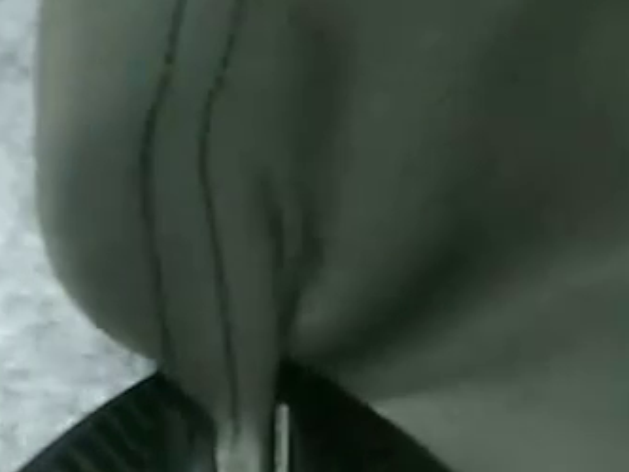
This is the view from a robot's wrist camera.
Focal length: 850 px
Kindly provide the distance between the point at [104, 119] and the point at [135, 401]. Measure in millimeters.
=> 40 mm
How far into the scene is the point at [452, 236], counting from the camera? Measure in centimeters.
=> 10.4 cm
